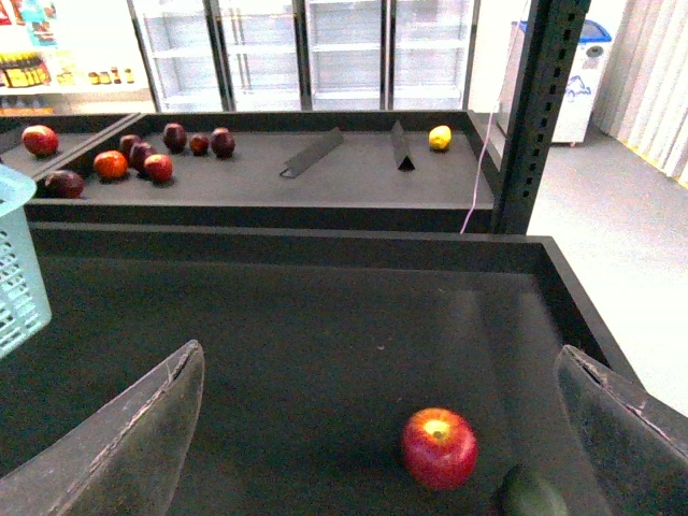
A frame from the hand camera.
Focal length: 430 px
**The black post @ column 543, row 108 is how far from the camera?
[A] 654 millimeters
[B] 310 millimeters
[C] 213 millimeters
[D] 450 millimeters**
[A]

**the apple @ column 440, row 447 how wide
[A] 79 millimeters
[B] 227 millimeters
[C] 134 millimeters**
[A]

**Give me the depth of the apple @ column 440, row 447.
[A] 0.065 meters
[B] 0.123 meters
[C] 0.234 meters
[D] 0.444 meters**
[D]

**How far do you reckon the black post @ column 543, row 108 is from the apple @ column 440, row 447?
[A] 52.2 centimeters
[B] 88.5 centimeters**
[A]

